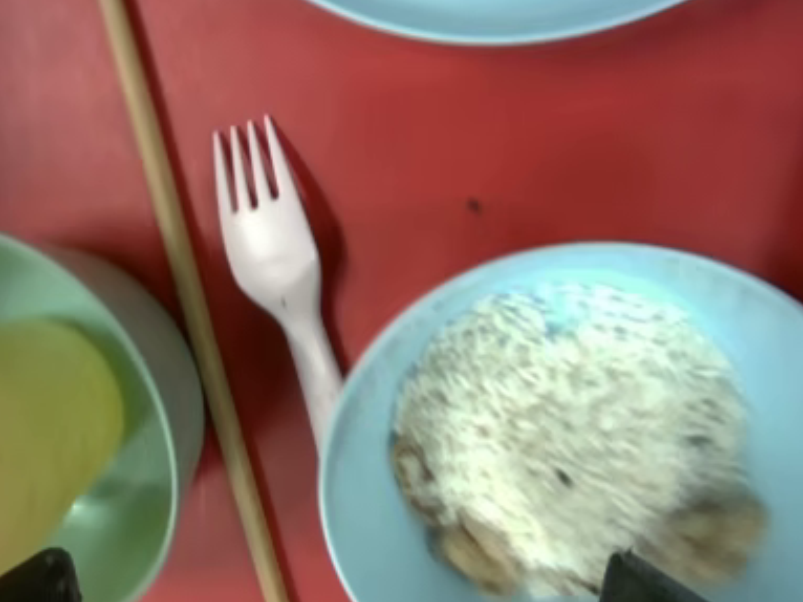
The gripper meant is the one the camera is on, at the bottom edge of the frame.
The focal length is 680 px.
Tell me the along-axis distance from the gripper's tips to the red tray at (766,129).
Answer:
Looks like 0.100 metres.
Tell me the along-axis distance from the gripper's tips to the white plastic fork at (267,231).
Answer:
Looks like 0.112 metres.
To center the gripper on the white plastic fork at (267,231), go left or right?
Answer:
Left.
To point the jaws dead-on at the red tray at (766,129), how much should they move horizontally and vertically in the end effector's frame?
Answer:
The in-plane displacement from the gripper axis to the red tray at (766,129) amounts to 0.104 metres to the right and 0.048 metres up.
